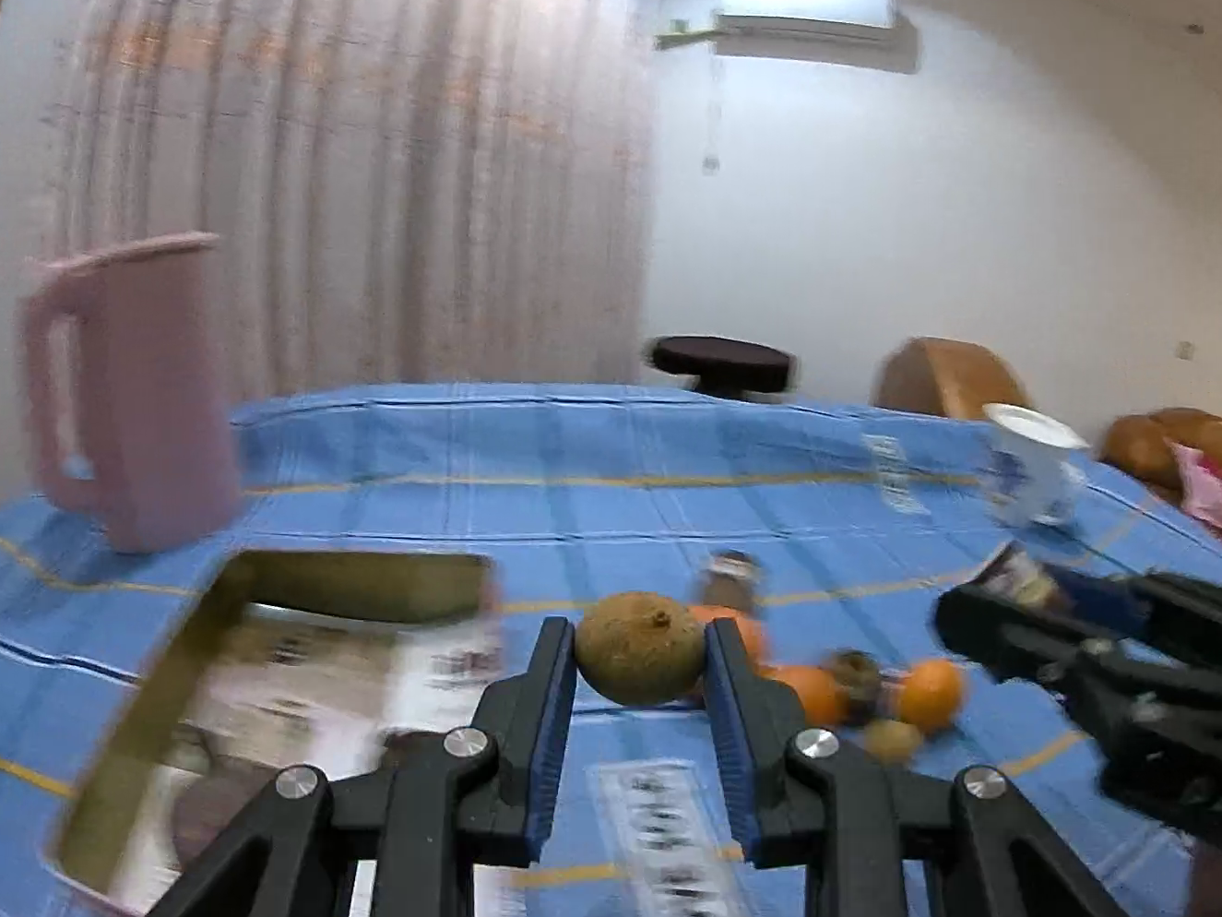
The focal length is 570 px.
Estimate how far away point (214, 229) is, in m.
0.75
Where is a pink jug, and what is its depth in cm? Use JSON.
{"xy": [154, 434], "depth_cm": 27.7}
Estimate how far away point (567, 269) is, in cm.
204.2
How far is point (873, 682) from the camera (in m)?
0.23
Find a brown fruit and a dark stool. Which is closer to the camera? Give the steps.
Brown fruit: at (640, 646), depth ≈ 10.7 cm
Dark stool: at (722, 367), depth ≈ 211.1 cm
Compare the depths: 10.7 < 211.1
Closer to the camera: brown fruit
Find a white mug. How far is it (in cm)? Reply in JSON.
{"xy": [1035, 480], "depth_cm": 42.6}
